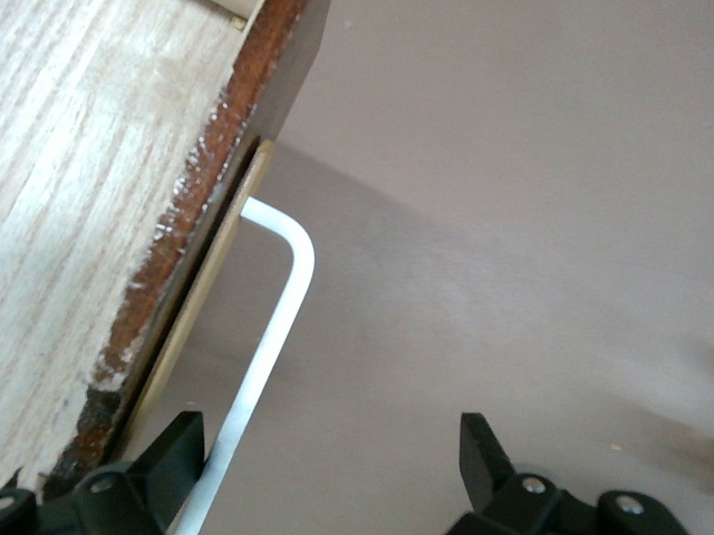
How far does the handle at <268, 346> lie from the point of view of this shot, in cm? approximately 13.8 centimeters
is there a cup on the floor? No, no cup there
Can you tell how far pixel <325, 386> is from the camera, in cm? approximately 30.8 centimeters
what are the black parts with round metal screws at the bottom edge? They're the gripper's fingers.
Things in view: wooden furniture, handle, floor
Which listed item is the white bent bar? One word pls Handle
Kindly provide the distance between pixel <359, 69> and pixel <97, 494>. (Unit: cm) approximately 30.0 centimeters
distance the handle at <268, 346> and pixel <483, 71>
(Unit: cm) approximately 29.5 centimeters
